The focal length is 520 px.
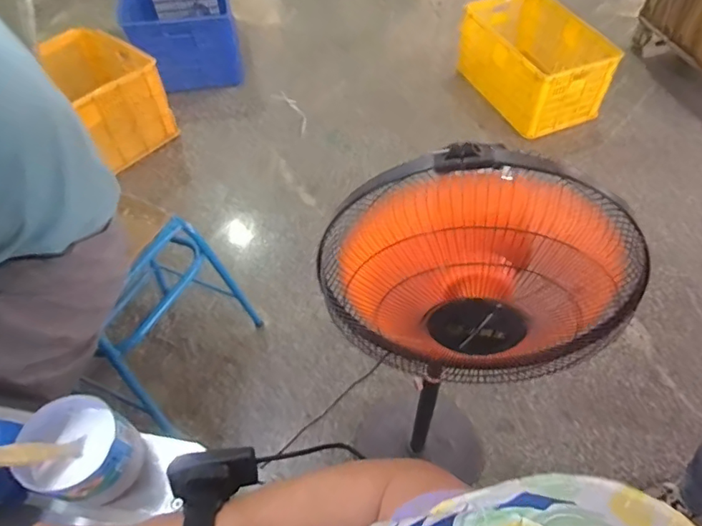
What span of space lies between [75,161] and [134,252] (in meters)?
0.30

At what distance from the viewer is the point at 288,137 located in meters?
2.32

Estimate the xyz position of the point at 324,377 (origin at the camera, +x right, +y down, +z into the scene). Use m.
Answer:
(-0.069, 0.337, 1.524)

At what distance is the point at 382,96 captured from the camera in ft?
8.37

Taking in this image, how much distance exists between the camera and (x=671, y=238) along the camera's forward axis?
1776 millimetres

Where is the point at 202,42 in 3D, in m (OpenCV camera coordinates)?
(-0.605, -0.924, 2.313)

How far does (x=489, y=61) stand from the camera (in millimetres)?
2288

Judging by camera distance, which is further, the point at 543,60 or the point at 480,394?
the point at 543,60

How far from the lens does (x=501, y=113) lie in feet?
7.55

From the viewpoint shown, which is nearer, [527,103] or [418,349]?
[418,349]

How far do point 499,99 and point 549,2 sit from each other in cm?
60.4

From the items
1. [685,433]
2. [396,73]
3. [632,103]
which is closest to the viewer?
[685,433]

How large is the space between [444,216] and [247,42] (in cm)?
259.3

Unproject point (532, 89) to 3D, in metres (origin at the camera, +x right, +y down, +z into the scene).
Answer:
(0.746, -0.708, 2.058)

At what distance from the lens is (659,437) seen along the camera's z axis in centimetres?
136.1

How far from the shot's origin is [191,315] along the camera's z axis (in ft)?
5.55

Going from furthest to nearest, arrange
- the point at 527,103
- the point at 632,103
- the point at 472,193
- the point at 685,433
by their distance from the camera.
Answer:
the point at 632,103 > the point at 527,103 > the point at 685,433 > the point at 472,193

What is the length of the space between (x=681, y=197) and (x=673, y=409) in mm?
940

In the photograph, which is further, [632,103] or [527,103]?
[632,103]

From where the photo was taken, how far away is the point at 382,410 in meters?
1.40

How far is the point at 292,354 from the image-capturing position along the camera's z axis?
61.69 inches

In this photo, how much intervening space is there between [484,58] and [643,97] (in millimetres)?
834

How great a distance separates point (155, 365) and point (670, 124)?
7.783 ft
